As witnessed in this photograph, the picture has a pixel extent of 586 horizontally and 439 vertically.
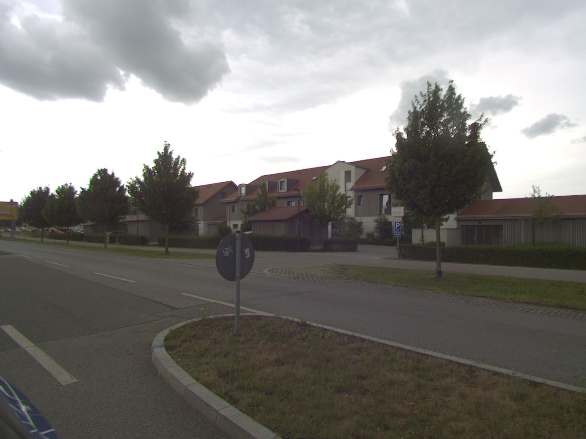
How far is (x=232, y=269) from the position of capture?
14.2m

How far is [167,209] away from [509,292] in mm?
21154

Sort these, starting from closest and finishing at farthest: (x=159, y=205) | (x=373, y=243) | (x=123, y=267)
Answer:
1. (x=123, y=267)
2. (x=159, y=205)
3. (x=373, y=243)

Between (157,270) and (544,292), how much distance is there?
1237cm

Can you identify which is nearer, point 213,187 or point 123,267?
point 123,267

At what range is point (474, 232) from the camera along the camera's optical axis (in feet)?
105

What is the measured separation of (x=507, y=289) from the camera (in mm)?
10218

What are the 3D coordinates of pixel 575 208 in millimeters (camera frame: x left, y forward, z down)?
(-22067, 27729, -831)

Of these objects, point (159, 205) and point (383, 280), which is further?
point (159, 205)

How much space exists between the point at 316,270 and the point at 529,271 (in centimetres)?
814

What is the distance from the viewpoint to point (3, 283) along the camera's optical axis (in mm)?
10236

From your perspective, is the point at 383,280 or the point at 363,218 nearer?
the point at 383,280

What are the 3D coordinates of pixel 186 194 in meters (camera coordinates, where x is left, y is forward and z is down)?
(7.22, 25.20, -1.67)

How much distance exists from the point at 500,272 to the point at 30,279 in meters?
15.5

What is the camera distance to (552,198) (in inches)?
1229

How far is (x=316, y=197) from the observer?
27.2m

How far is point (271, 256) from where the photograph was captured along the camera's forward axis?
22.7 meters

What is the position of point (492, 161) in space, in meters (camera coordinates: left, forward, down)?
(-6.18, 11.09, -1.74)

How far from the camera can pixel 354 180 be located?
40738 mm

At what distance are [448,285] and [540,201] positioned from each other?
829 inches

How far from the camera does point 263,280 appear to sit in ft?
35.8

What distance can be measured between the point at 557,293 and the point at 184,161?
23123 mm

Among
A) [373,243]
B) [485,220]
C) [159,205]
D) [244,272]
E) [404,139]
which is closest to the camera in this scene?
[404,139]
